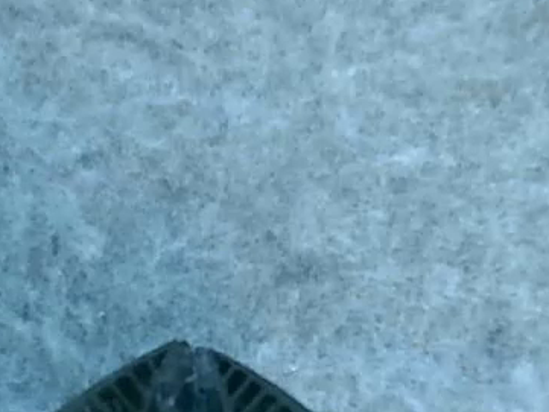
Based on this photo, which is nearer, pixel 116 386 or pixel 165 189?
pixel 116 386

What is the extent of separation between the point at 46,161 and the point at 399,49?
77mm

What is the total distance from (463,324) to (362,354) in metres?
0.020

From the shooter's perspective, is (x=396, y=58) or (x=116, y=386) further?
(x=396, y=58)

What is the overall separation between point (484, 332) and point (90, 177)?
0.085 meters

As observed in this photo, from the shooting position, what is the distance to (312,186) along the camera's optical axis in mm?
141

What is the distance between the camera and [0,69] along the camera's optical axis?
14.6 cm

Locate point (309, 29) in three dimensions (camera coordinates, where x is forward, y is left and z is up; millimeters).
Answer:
(147, -7, 37)

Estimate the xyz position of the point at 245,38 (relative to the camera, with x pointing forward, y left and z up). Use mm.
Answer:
(147, 6, 35)

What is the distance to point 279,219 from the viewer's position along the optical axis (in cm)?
13.9

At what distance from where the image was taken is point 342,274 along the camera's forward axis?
0.137m

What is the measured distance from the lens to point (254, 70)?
0.145m

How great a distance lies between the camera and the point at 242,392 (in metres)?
0.110

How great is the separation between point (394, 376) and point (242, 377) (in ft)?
0.113

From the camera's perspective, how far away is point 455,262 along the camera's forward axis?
0.138 meters

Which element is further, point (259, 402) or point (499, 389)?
point (499, 389)

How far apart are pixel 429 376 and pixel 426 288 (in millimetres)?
17

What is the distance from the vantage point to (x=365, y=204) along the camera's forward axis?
0.140m

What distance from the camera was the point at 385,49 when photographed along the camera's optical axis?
0.147 m

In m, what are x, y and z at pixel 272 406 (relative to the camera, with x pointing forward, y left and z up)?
(0.106, 0.000, -0.031)
